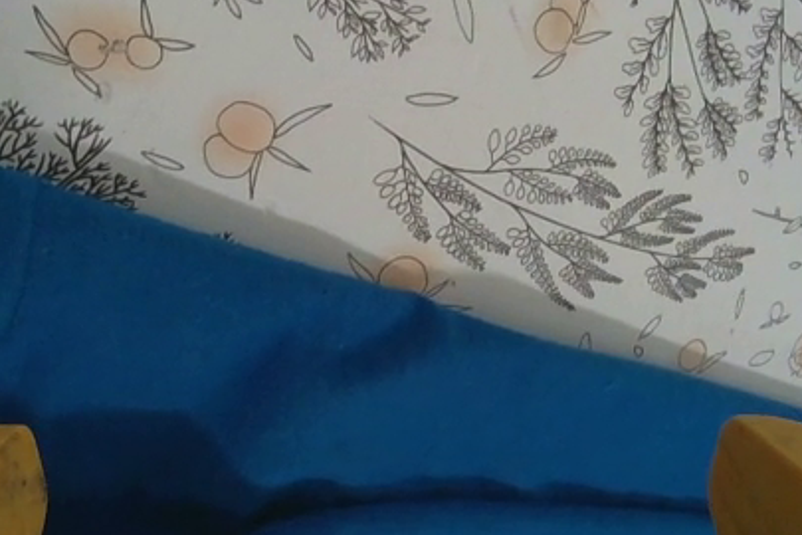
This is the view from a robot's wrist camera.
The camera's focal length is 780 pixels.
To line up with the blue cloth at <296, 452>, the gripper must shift left.
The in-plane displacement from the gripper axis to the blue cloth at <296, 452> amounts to 1 centimetre left and 4 centimetres down.
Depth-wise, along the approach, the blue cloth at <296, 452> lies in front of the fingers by 5 centimetres.
